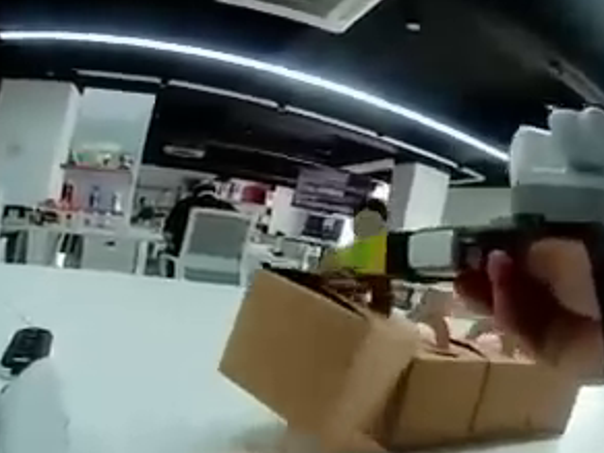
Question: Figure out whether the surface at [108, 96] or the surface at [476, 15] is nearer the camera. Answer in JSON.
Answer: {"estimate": "surface at [476, 15]"}

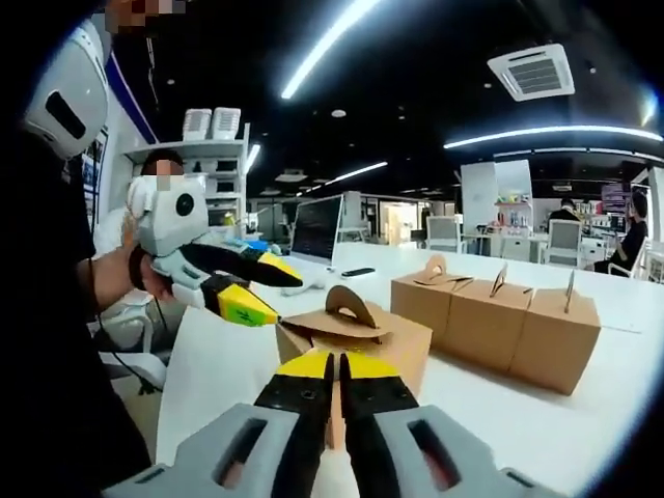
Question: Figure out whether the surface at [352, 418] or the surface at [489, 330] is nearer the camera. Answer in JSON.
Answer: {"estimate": "surface at [352, 418]"}

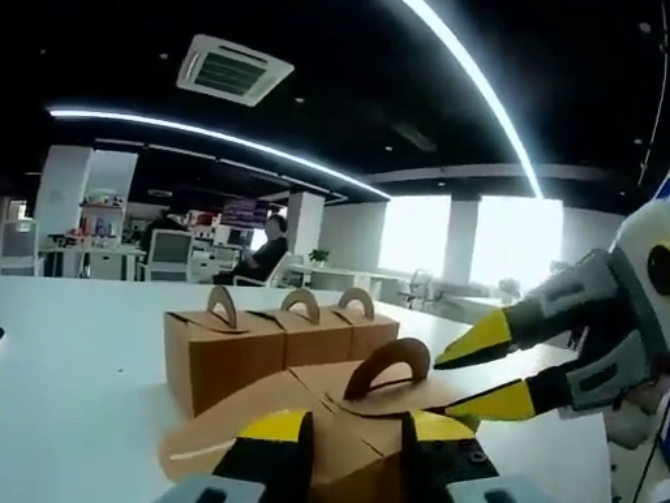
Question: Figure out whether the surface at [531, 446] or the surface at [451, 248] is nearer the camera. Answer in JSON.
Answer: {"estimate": "surface at [531, 446]"}

